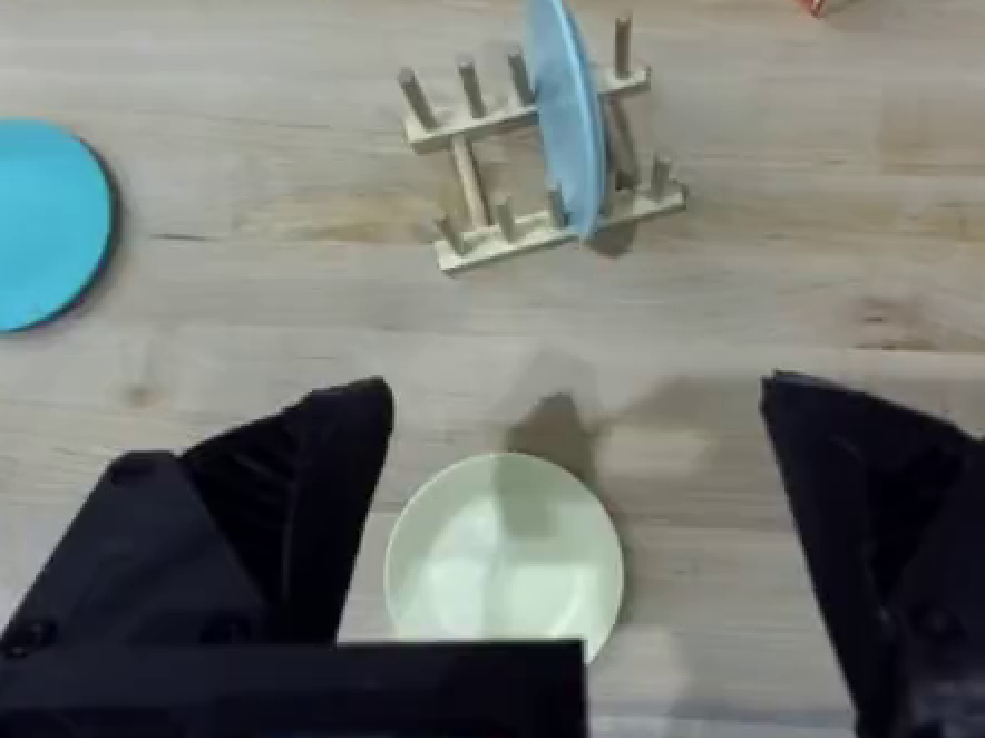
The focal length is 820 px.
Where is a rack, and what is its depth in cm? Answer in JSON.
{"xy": [515, 159], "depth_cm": 42.6}
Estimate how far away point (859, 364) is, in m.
0.405
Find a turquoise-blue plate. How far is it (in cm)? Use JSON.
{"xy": [3, 228], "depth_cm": 42.9}
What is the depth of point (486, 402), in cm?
40.9
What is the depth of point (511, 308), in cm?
41.6
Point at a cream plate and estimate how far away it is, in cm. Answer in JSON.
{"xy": [506, 554], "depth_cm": 39.3}
